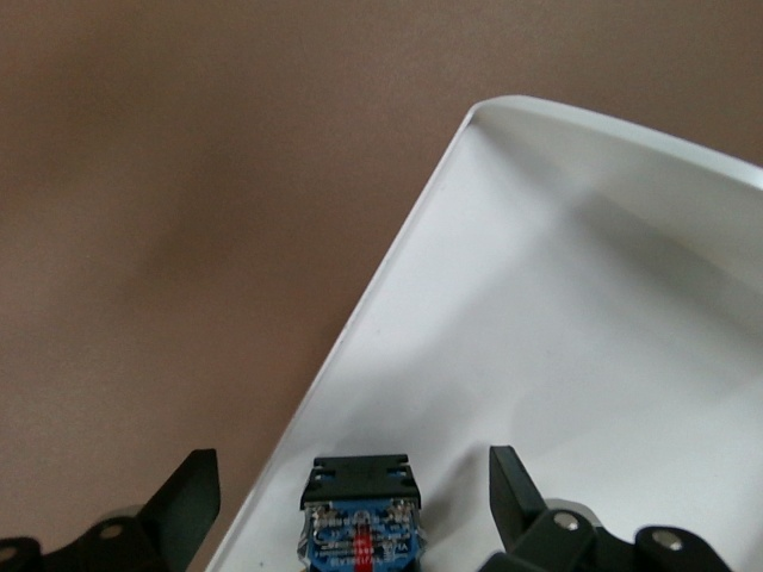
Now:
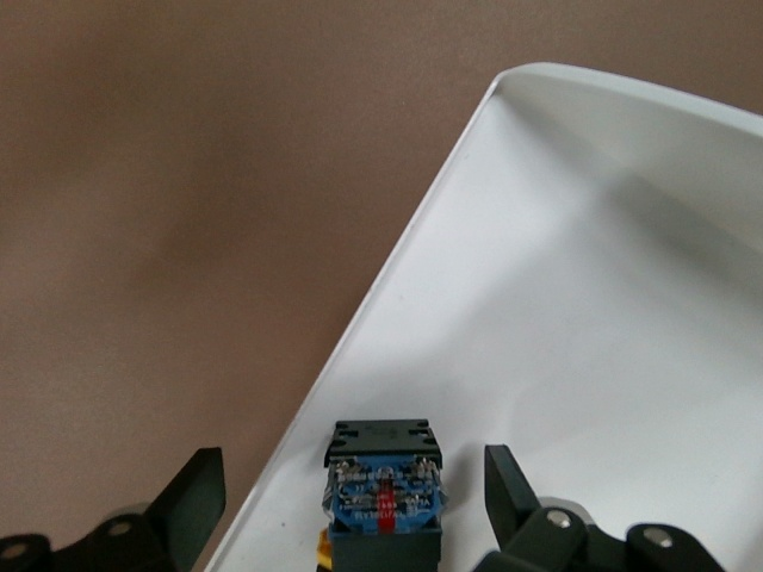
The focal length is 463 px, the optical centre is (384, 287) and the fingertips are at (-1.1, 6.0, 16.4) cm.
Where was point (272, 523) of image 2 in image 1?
[250, 564]
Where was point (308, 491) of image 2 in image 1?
[286, 530]
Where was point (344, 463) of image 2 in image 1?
[320, 507]
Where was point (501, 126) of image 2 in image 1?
[477, 154]
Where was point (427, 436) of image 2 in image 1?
[405, 476]
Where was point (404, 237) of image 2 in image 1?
[385, 264]
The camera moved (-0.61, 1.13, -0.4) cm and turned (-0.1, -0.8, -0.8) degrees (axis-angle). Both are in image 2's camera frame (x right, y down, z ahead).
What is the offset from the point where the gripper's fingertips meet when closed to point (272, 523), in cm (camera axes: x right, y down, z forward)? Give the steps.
Same point in image 1: (250, 564)
Lens distortion: small
With the camera's turn undone = (250, 564) rotated by (0.1, 0.8, 0.8) degrees = (253, 560)
Shift in y = 560 − 523 = 37 px
Pixels from centre = 560 − 287 = 273 px
Depth = (focal length × move down − pixels from centre × move ahead) / shift = (463 × 1.13 − 273 × (-0.4)) / 37 = (523.19 − (-109.2)) / 37 = 632.39 / 37 = 17.1 cm
Right of the camera = (x − centre x) × depth / focal length = (272 − 384) × 17.1 / 463 = -4.1 cm
Down from the camera = (y − centre y) × depth / focal length = (523 − 287) × 17.1 / 463 = 8.7 cm
From the fingertips = (right, down, depth) − fingertips = (-4.1, 8.7, 17.1) − (-1.1, 6.0, 16.4) = (-3.0, 2.7, 0.7) cm
Would the fingertips close on that exact spot? no
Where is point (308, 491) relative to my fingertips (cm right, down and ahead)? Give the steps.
Same point in image 1: (286, 530)
Lens distortion: small
With the camera's turn undone = (286, 530) rotated by (0.1, 0.8, 0.8) degrees = (289, 527)
Shift in y = 527 − 491 = 36 px
Pixels from centre = 527 − 287 = 240 px
Depth = (focal length × move down − pixels from centre × move ahead) / shift = (463 × 1.13 − 240 × (-0.4)) / 36 = (523.19 − (-96)) / 36 = 619.19 / 36 = 17.2 cm
Right of the camera = (x − centre x) × depth / focal length = (308 − 384) × 17.2 / 463 = -2.8 cm
Down from the camera = (y − centre y) × depth / focal length = (491 − 287) × 17.2 / 463 = 7.6 cm
From the fingertips = (right, down, depth) − fingertips = (-2.8, 7.6, 17.2) − (-1.1, 6.0, 16.4) = (-1.7, 1.6, 0.8) cm
Would the fingertips close on that exact spot? maybe
